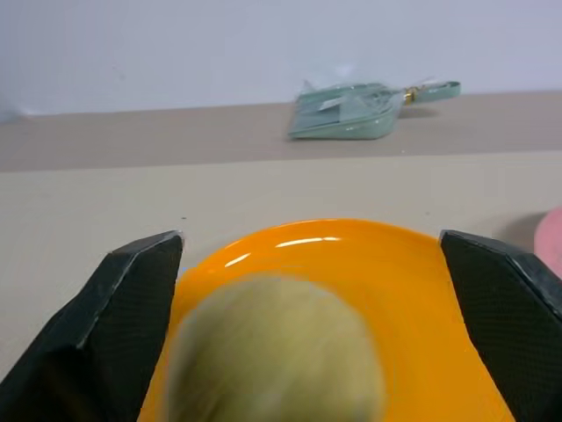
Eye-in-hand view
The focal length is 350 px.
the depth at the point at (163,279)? 0.086 m
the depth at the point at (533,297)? 0.064 m
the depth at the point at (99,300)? 0.062 m
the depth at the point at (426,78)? 0.524 m
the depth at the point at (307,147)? 0.401 m
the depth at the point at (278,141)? 0.419 m
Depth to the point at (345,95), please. 0.480 m
